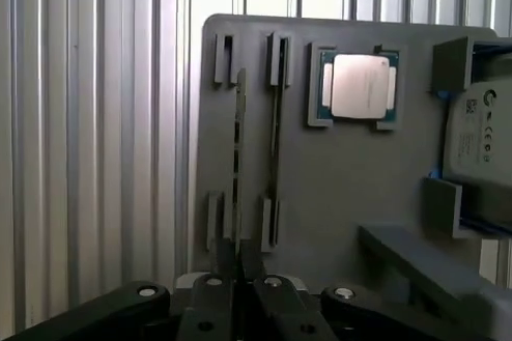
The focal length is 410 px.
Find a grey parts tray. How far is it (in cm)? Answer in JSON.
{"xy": [338, 175], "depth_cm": 28.8}
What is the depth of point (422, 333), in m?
0.084
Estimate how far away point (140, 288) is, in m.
0.103
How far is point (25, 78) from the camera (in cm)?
29.4
